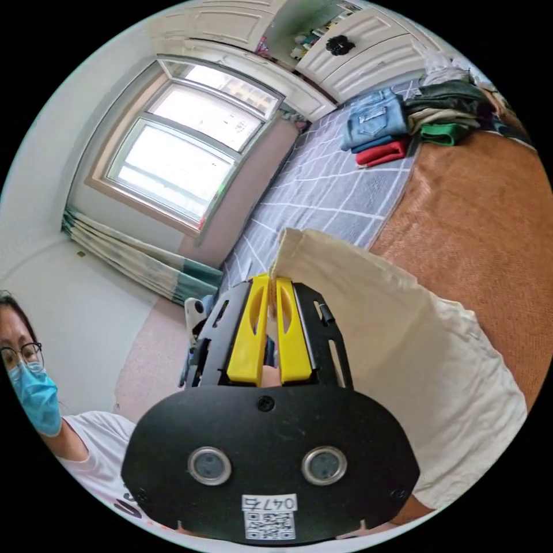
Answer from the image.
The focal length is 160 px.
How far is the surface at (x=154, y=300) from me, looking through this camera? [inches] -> 54.1 inches
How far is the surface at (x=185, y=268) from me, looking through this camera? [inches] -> 57.1 inches
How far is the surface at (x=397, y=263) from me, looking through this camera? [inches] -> 11.0 inches
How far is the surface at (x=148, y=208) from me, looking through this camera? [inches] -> 46.1 inches
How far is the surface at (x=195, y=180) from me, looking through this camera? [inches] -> 56.4 inches
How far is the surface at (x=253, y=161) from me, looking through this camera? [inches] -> 53.3 inches
